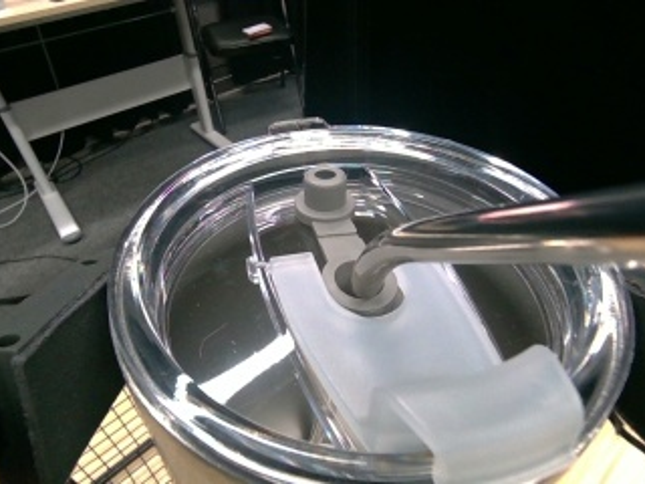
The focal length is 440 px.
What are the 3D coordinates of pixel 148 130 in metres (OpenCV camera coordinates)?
(-0.880, -0.564, 2.176)

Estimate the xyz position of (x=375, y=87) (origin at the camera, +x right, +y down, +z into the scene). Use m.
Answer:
(0.167, -0.487, 1.384)

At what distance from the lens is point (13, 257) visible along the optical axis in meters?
1.485

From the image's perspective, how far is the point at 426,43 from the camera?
3.761 feet

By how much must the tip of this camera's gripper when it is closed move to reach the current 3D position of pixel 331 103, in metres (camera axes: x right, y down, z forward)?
(0.025, -0.499, 1.446)

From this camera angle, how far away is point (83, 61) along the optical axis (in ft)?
5.344

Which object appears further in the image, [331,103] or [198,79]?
[198,79]

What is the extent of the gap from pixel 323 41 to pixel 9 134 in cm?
126.7

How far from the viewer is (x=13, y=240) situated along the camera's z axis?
1.553 metres

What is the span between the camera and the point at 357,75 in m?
1.409

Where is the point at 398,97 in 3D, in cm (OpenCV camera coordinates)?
(22.4, -42.9, 130.8)

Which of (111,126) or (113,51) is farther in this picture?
(111,126)

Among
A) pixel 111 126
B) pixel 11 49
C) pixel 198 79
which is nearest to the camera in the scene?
pixel 11 49

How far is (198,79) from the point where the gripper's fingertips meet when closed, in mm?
1972

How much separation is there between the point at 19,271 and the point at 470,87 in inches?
59.13

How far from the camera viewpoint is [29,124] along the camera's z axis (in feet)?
5.301

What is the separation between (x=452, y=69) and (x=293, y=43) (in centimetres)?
113.6

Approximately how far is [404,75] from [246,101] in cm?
132.4

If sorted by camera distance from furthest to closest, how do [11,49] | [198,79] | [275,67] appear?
1. [275,67]
2. [198,79]
3. [11,49]

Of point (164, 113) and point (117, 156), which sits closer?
point (117, 156)

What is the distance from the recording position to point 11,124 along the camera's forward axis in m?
1.516

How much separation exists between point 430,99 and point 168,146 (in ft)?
4.329

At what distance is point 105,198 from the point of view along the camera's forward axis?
1735 millimetres

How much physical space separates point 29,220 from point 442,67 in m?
1.564

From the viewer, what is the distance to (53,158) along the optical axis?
1.850 metres
